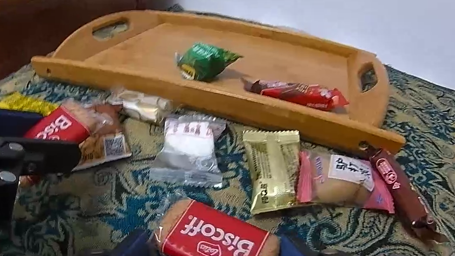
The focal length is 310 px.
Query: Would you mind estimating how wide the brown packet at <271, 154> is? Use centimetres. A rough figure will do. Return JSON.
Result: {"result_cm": 3}
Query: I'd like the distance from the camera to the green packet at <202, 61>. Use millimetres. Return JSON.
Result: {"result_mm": 273}
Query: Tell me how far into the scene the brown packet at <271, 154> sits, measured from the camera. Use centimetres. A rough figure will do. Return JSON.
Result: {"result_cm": 20}
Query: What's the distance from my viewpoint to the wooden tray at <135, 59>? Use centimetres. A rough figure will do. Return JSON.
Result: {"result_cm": 33}
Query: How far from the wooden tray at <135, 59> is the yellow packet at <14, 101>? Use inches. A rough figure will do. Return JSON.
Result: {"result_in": 6}
